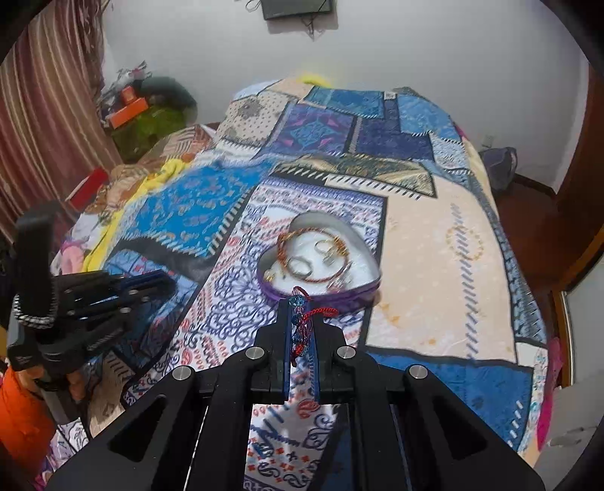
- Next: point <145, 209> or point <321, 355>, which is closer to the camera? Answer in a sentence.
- For point <145, 209> versus point <321, 355>, closer to the camera is point <321, 355>.
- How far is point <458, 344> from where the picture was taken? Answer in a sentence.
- The camera depth at point <458, 344> is 14.7 centimetres.
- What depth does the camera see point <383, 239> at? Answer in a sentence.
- The range from the camera to point <383, 239> is 23.7 centimetres.
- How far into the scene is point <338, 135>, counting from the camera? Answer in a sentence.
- The image puts point <338, 135> at a depth of 49.2 centimetres.
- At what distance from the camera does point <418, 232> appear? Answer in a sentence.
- In this image, the depth of point <418, 232> is roughly 23.8 centimetres.
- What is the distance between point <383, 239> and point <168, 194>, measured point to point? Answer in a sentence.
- Measured in 3D, the distance from point <383, 239> to point <168, 194> is 32.8 centimetres.
